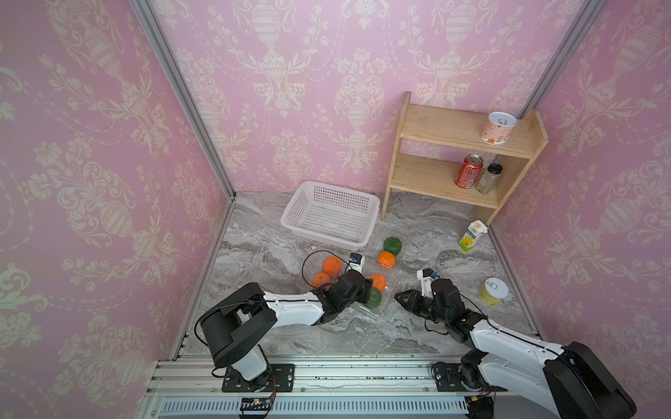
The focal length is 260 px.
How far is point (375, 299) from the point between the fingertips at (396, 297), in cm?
7.8
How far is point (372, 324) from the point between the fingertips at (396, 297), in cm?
11.9
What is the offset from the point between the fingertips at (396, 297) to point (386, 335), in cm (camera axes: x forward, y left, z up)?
-3.7, 4.1, -11.0
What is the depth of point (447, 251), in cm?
103.3
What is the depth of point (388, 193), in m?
0.99
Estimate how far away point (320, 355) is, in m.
0.81
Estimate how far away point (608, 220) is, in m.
0.67
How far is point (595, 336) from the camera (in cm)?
70.7
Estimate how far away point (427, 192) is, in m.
0.94
